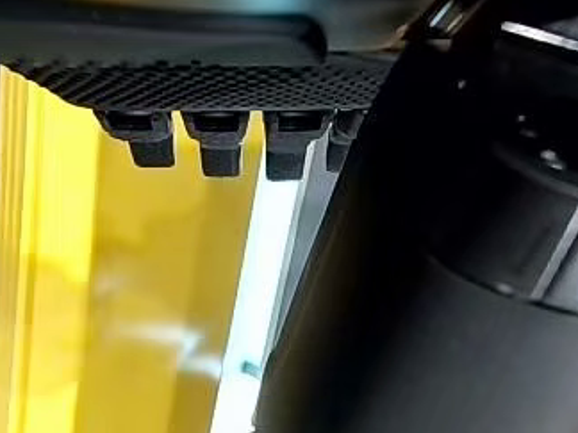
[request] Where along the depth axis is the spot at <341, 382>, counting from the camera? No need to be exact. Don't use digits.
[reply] Six centimetres.
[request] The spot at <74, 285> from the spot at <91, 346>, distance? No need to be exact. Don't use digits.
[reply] Eleven centimetres.
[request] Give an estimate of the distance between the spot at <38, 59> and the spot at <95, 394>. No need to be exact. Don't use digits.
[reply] Seventy-seven centimetres.
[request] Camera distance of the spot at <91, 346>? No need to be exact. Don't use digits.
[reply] Seventy-one centimetres.
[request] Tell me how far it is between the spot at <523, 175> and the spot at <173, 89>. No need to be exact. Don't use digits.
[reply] Six centimetres.
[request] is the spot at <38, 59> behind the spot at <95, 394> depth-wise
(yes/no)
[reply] No.
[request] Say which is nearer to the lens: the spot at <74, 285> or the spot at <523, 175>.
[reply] The spot at <523, 175>.
